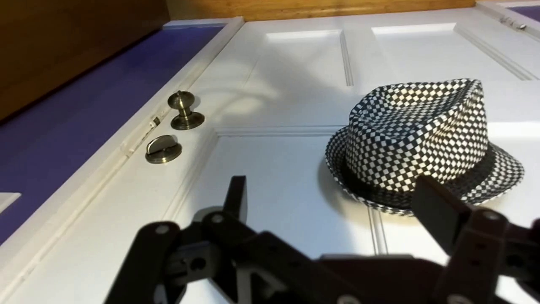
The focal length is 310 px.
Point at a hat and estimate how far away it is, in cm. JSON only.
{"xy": [417, 134], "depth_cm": 35.9}
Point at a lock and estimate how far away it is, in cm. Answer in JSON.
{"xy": [163, 150], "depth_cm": 54.1}
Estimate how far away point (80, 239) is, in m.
0.409
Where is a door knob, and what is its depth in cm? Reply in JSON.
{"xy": [184, 109], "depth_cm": 61.6}
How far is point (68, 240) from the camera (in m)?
0.410
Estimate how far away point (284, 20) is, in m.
1.383
